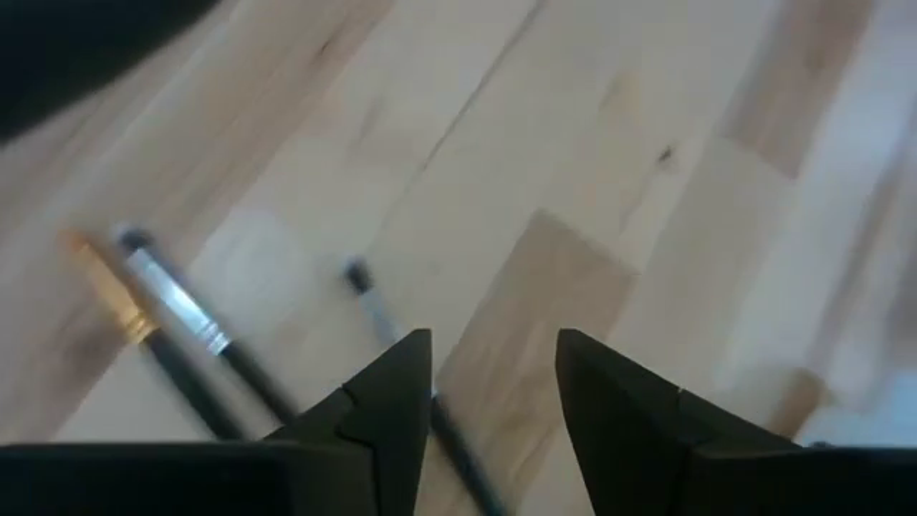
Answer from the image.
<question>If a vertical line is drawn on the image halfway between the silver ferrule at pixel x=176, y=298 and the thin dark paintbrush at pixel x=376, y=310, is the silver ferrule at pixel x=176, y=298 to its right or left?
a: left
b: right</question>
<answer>a</answer>
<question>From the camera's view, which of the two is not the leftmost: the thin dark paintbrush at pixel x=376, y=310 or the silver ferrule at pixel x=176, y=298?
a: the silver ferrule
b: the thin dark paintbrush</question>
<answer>b</answer>
